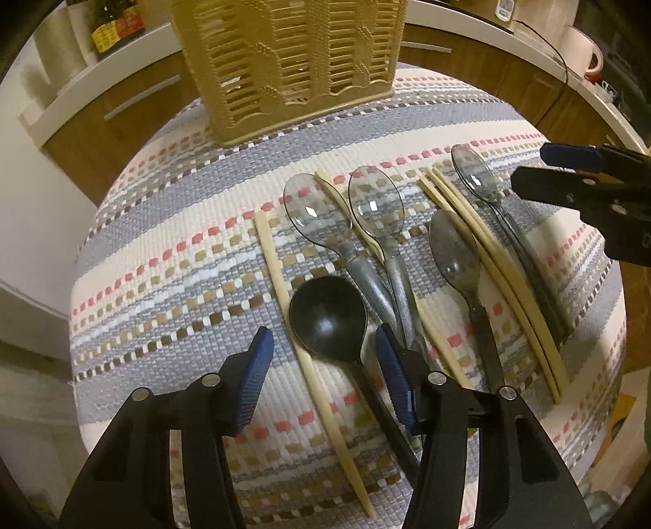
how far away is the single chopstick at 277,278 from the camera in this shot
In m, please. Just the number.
0.135

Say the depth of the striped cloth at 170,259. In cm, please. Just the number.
14.3

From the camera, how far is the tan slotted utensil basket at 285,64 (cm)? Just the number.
13.3

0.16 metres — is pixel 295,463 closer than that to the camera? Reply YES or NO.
YES

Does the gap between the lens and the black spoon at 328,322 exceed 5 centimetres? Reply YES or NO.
YES

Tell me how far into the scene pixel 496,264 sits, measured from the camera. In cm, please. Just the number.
13.7

